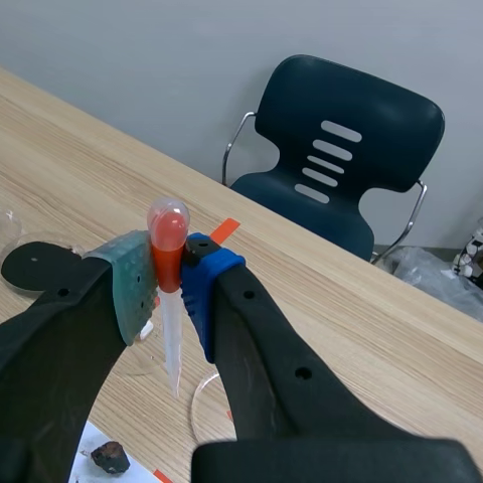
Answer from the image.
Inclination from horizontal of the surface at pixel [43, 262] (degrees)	2
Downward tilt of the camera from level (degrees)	40
